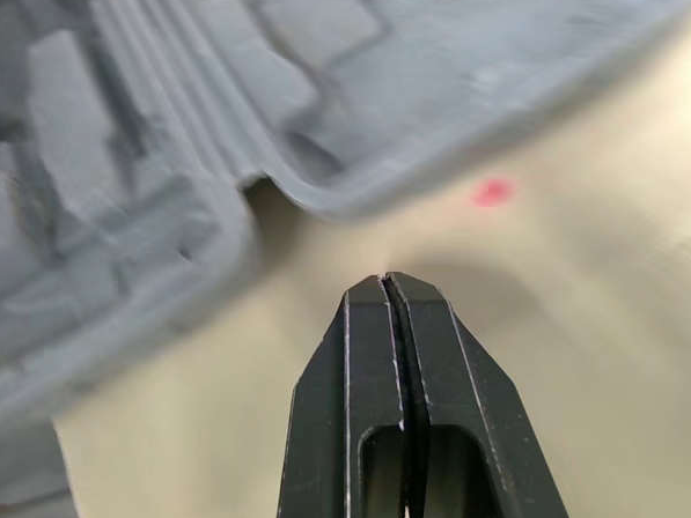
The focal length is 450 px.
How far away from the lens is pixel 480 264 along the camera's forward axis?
108 millimetres

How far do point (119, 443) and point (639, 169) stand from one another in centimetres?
13.8

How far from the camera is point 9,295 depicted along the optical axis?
0.400 feet

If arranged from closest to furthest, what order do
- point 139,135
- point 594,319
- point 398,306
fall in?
1. point 398,306
2. point 594,319
3. point 139,135

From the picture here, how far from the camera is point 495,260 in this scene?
108mm

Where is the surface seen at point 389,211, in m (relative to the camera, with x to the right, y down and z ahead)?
(0.011, -0.012, 0.115)

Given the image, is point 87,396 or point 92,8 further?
point 92,8

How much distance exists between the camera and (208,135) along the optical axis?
11.4cm

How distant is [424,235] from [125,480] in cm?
8.8

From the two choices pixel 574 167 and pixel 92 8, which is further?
pixel 92 8

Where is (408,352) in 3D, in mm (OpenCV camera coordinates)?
(9, 14, 68)

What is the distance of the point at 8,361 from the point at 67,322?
0.018m

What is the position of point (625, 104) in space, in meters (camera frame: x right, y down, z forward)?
(0.072, -0.040, 0.116)

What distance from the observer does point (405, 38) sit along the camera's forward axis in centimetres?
13.7

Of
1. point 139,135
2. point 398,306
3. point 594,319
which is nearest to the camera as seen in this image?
point 398,306

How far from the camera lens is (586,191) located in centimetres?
11.0

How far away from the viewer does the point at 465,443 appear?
56mm

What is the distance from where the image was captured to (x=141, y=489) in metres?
0.097

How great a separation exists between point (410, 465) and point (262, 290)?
2.51 inches

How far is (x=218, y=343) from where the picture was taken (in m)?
0.110

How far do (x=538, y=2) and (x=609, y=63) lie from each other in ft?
0.134

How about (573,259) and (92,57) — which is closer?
(573,259)

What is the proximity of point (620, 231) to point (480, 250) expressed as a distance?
3.3 centimetres
